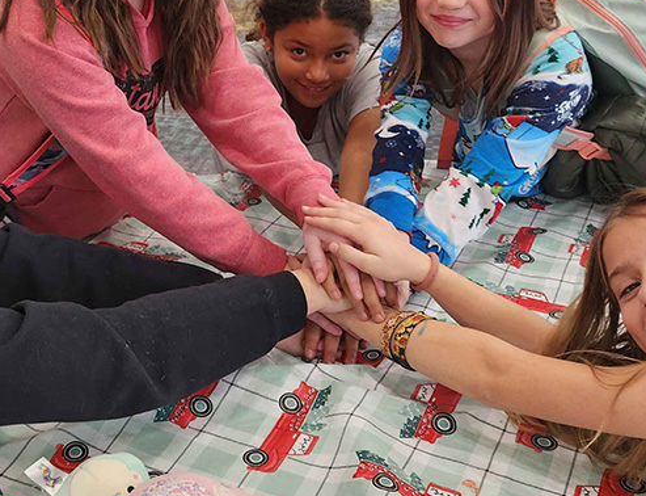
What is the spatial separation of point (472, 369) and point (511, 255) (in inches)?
18.0

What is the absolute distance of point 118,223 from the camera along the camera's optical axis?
61.3 inches

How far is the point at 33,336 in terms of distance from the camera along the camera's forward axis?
0.91 meters

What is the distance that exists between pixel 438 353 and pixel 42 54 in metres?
0.66

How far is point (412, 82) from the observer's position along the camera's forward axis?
1592 millimetres

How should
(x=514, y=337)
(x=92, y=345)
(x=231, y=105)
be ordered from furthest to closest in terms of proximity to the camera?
1. (x=231, y=105)
2. (x=514, y=337)
3. (x=92, y=345)

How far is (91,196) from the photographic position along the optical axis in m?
1.50

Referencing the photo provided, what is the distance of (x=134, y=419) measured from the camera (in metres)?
1.09

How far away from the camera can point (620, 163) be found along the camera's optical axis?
5.48 feet

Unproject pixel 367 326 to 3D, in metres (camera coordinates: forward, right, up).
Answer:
(1.23, 0.06, -0.10)

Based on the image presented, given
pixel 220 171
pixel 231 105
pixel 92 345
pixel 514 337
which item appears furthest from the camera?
pixel 220 171

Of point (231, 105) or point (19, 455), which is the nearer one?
point (19, 455)

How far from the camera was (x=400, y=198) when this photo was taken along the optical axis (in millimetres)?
1449

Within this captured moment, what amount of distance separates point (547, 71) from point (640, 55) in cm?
26

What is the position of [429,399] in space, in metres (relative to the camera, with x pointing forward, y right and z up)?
(1.15, 0.13, -0.19)

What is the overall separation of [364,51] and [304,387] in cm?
90

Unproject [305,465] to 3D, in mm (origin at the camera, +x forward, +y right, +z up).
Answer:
(1032, -21, -244)

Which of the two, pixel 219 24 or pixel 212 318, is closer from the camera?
pixel 212 318

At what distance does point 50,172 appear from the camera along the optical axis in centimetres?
146

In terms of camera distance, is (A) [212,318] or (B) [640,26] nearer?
(A) [212,318]

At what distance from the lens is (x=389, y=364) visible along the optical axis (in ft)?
4.05

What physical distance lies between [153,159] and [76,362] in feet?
1.40

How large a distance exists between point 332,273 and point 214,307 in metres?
0.24
